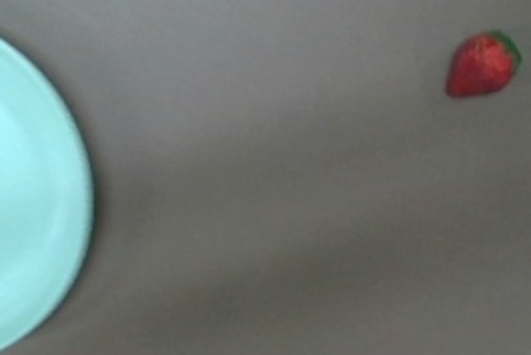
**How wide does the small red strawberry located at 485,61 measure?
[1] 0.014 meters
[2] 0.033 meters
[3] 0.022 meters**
[2]

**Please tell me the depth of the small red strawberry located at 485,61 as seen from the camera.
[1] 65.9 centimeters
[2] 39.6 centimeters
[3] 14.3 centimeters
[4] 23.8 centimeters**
[2]

